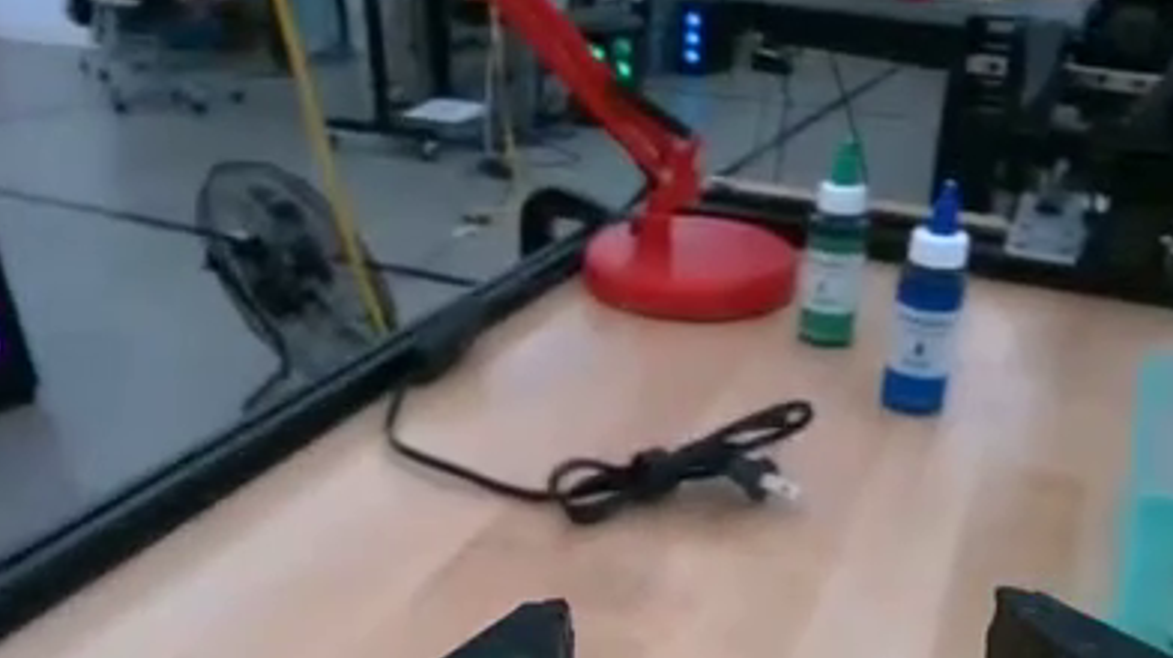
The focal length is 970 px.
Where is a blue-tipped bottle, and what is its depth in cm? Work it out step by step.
Location: (932, 285)
Edge pixels: (910, 414), (949, 181)
Apparent span = sqrt((949 - 910)^2 + (414 - 181)^2) = 236 px
Physical span: about 12.5 cm
Distance = focal length * physical span / apparent span = 970 * 12.5 / 236 = 51.4 cm
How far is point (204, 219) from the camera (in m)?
2.258
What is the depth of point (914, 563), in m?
0.418
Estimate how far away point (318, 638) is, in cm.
36.4
